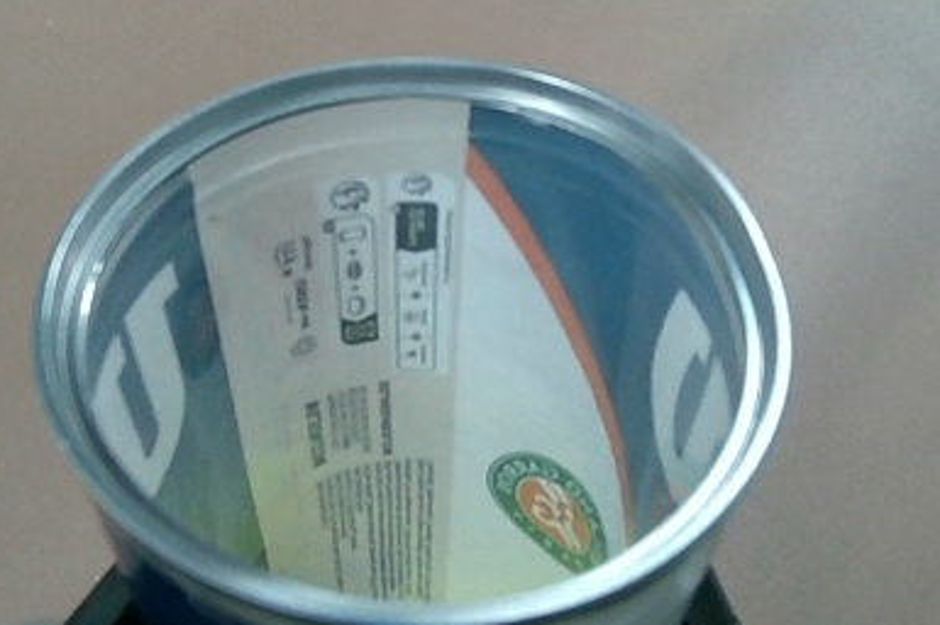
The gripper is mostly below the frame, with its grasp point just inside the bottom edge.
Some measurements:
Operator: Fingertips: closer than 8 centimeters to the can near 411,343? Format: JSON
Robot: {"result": true}
